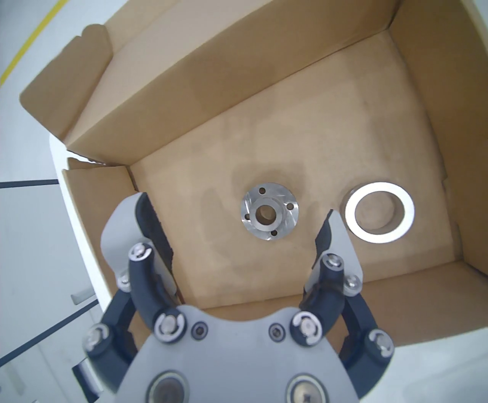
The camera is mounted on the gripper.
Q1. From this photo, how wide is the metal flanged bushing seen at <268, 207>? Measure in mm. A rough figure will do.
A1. 54

